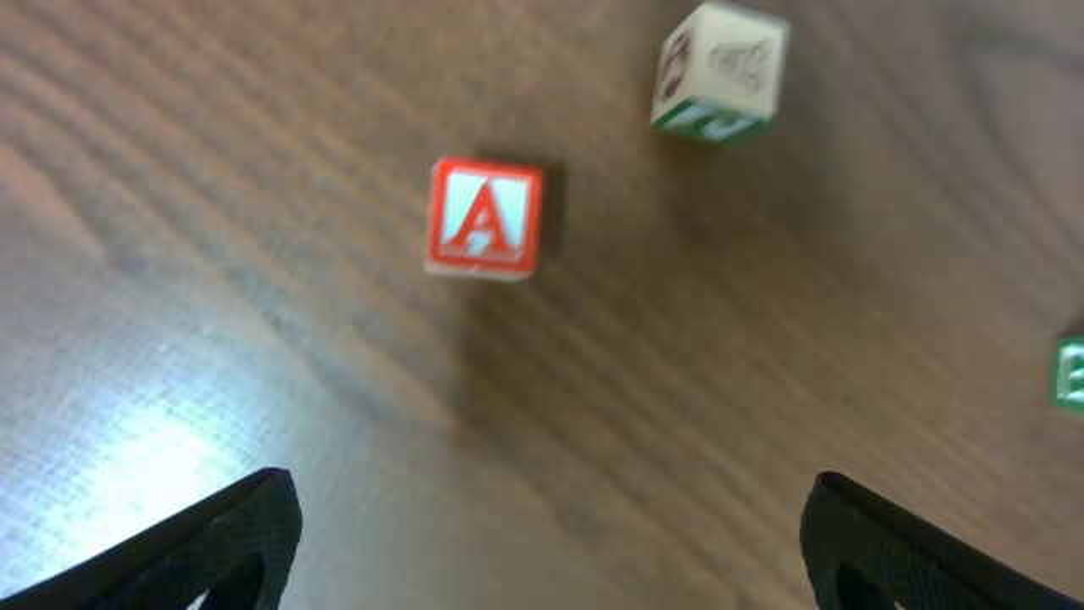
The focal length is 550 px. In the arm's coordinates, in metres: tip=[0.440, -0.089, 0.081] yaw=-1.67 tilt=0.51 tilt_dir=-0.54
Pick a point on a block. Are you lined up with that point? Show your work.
Block: pixel (724, 49)
Going straight down, the gripper lands at: (479, 407)
Gap right in the image ≈ 0.070 m
Gap up in the image ≈ 0.113 m
Image right, in the arm's axes = (cos(yaw), sin(yaw)) = (cos(-1.67), sin(-1.67)) = (-0.099, -0.995)
Image up, in the arm's axes = (-sin(yaw), cos(yaw)) = (0.995, -0.099)
Move = gap right · image right + gap up · image up = 0.070 · (-0.099, -0.995) + 0.113 · (0.995, -0.099) = (0.106, -0.081) m
Target = tip + move = (0.440, -0.089) + (0.106, -0.081) = (0.546, -0.170) m
Distance to move = √(0.106² + (-0.081)²) = 0.133 m
Lined up (within 0.02 m)? 0.133 ≥ 0.02, so no
